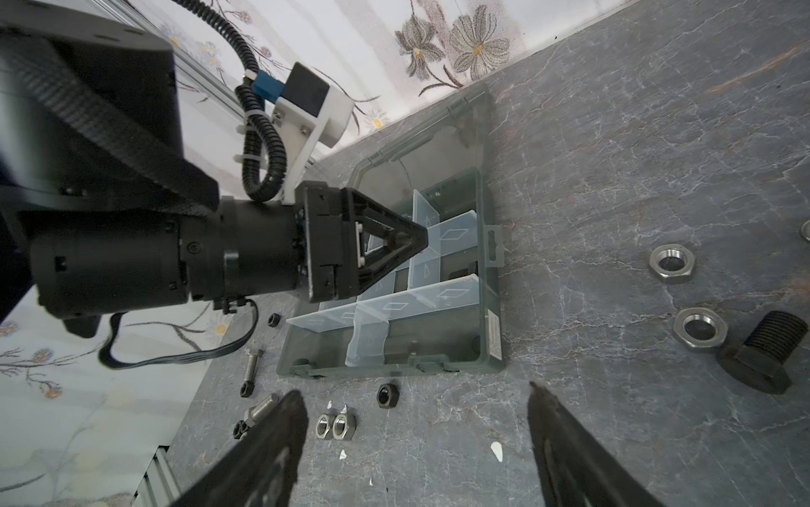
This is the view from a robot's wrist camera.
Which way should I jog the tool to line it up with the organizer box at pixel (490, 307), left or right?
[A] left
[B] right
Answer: [B] right
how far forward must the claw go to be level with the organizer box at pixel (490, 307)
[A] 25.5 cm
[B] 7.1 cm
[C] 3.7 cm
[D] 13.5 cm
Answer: [D] 13.5 cm
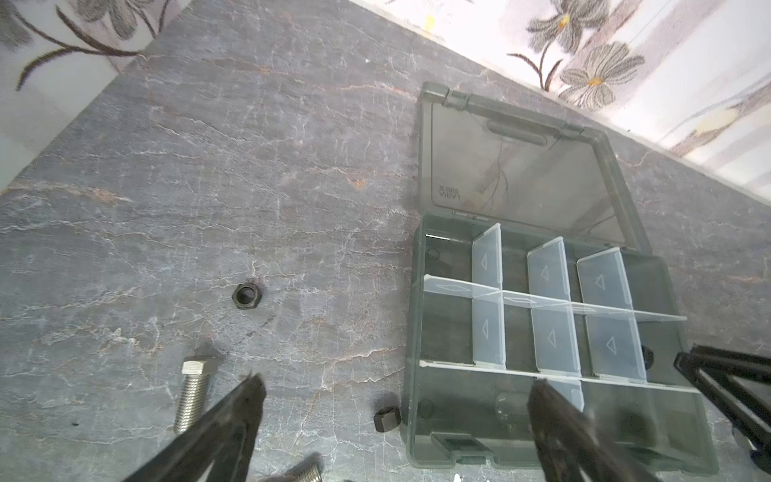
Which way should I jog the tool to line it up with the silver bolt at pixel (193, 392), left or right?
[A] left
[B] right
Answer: [A] left
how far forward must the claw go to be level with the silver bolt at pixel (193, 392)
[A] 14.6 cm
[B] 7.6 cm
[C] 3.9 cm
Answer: [B] 7.6 cm
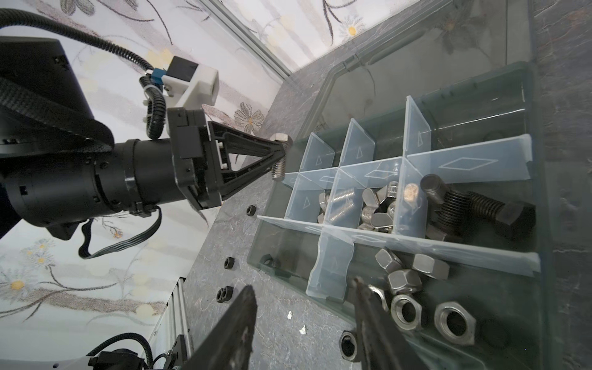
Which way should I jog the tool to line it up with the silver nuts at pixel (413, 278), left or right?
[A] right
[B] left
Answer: [A] right
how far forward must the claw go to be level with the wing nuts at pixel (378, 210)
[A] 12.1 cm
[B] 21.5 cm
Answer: [A] 12.1 cm
